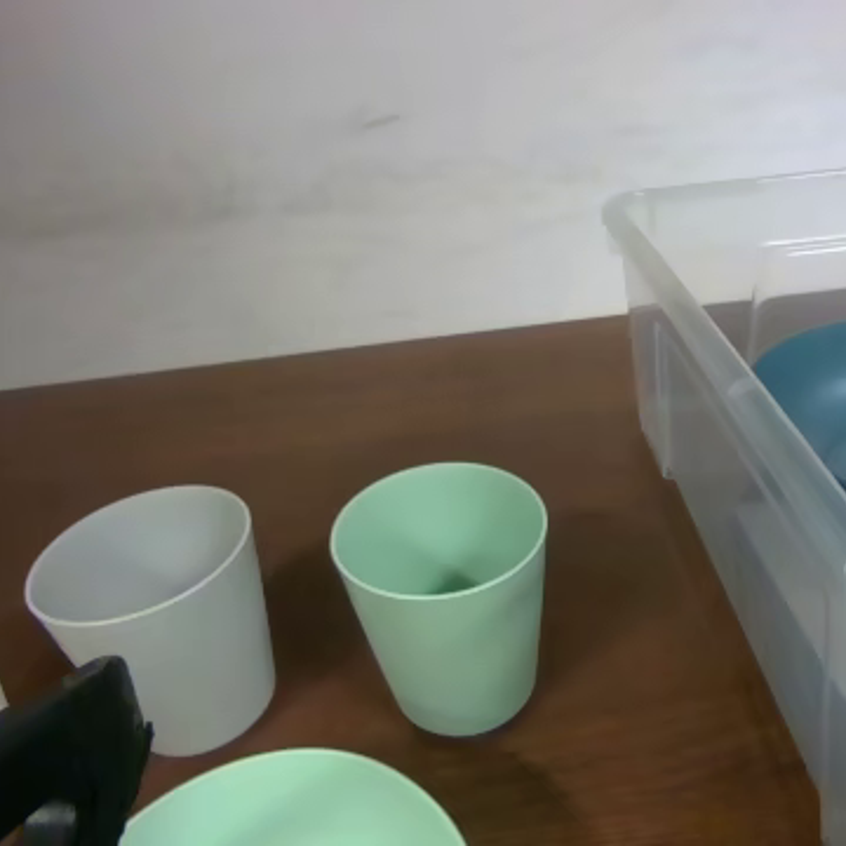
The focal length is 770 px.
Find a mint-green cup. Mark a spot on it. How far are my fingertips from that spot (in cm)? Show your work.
Where the fingertips would meet: at (508, 695), depth ≈ 9.5 cm
Mint-green cup: at (435, 539), depth ≈ 31.5 cm
Forward = object depth - fingertip depth = 31.5 - 9.5 = 22.0 cm
Right of the fingertips ≈ -3.2 cm
Down from the fingertips ≈ 1.3 cm
Distance = sqrt(forward^2 + right^2 + down^2) = sqrt(22.0^2 + (-3.2)^2 + 1.3^2) = 22.3 cm
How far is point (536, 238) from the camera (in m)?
0.60
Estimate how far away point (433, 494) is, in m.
0.31
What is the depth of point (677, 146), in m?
0.58
